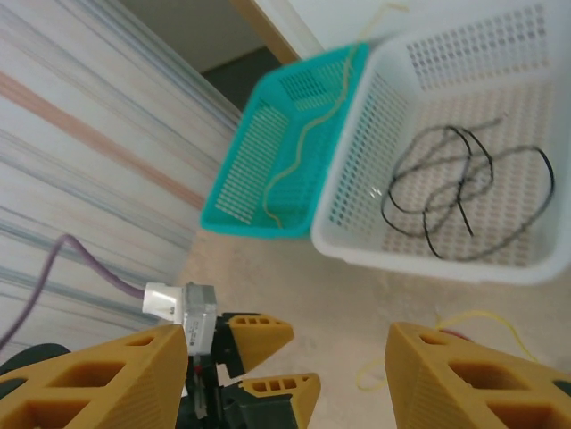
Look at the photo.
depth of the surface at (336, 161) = 47.7 centimeters
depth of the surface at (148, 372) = 7.1 centimeters
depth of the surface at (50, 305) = 67.3 centimeters
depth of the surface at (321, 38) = 71.1 centimeters
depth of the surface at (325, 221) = 45.2 centimeters
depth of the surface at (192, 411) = 25.6 centimeters
